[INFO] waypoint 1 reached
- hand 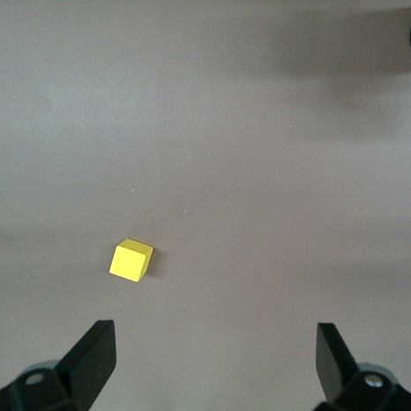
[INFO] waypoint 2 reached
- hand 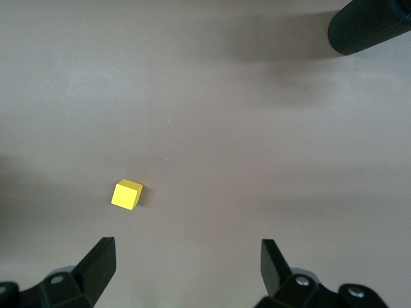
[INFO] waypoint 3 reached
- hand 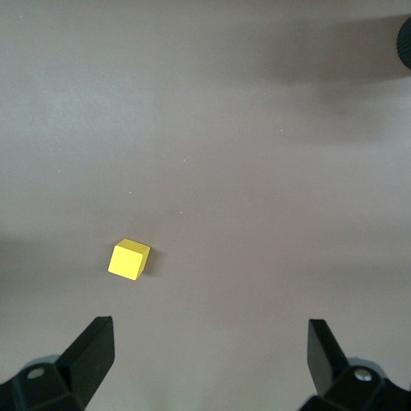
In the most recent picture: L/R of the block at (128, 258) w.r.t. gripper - left
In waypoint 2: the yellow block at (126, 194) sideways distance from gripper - 6.5 inches left
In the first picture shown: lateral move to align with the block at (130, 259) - 6.5 inches left
